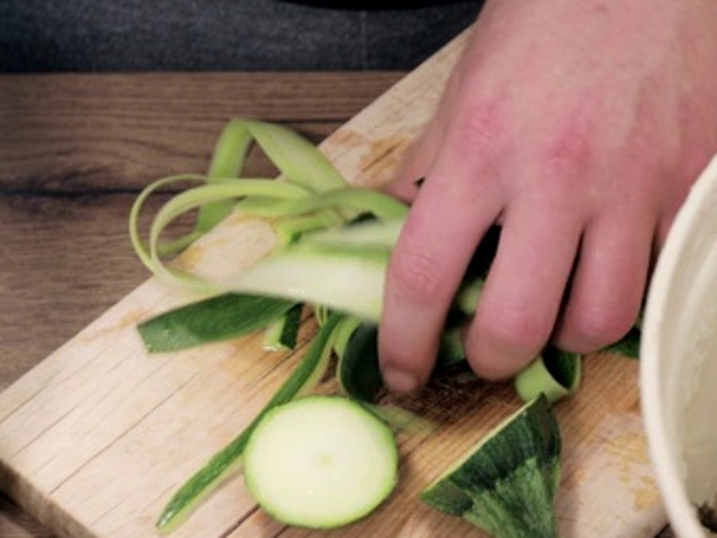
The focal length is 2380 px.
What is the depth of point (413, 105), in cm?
87.2
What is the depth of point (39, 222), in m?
0.856
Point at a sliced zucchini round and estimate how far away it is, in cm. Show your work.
Location: (320, 462)
Edges: (245, 466), (396, 456)
Size in pixels = sqrt((396 - 245)**2 + (466 - 456)**2) = 151 px
True size ~ 4.9 cm
Distance from the camera = focal length * true size / size in pixels = 2380 * 4.9 / 151 = 77.2 cm
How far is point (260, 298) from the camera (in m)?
0.815
